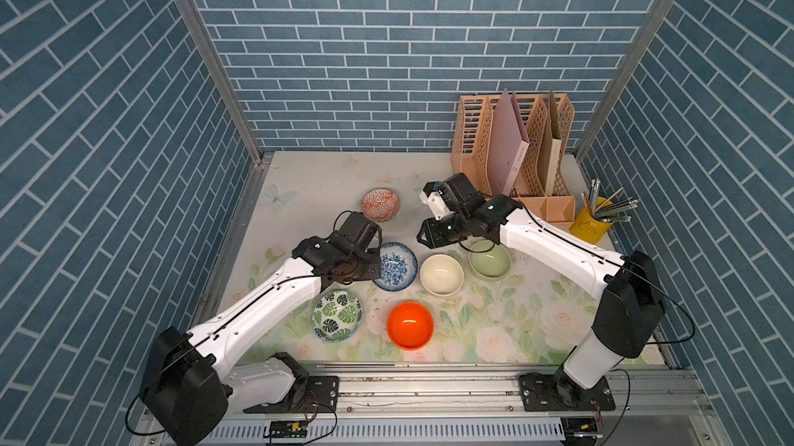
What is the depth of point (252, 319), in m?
0.454
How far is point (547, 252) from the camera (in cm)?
52.6
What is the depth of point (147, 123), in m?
0.735
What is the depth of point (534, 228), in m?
0.550
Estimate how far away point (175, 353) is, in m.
0.436
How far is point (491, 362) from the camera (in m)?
0.805
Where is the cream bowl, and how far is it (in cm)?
(441, 275), 92.5 cm
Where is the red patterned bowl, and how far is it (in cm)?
(380, 205), 107.8 cm
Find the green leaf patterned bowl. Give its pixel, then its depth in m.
(336, 315), 0.860 m
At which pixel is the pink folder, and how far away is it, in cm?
(506, 163), 94.3 cm
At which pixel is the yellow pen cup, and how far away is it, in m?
(587, 228), 0.951 m
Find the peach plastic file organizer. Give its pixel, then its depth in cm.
(469, 154), 120.0 cm
